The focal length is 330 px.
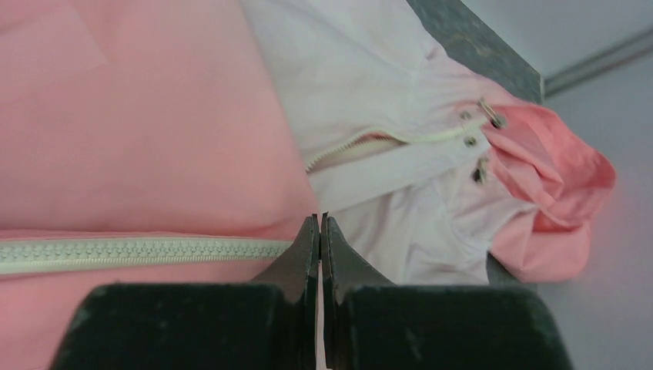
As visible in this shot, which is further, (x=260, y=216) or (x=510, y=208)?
(x=510, y=208)

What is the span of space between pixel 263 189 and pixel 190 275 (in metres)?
0.061

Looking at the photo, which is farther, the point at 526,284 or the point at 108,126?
the point at 526,284

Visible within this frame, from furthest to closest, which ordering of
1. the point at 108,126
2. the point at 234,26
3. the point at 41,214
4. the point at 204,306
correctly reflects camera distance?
1. the point at 234,26
2. the point at 108,126
3. the point at 41,214
4. the point at 204,306

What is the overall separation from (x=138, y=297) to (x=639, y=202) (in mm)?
535

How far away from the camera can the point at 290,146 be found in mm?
211

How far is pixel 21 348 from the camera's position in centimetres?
13.2

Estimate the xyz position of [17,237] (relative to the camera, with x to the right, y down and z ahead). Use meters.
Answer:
(-0.124, 0.020, 0.133)

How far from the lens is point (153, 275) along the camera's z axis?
150mm

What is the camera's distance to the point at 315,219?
140 mm

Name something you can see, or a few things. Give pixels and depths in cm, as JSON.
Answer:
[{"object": "joined zipper", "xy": [138, 252], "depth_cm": 14.6}, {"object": "teeth", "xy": [370, 140], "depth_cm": 28.6}, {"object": "hood", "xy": [554, 185], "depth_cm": 41.1}]

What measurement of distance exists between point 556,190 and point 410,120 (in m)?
0.234

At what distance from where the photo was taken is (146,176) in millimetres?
168

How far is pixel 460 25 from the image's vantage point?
469 mm

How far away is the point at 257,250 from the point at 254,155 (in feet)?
0.198

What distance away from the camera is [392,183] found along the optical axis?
0.922 ft

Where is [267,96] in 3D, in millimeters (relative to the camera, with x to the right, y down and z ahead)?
(-37, -57, 214)

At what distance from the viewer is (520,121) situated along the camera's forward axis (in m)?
0.411
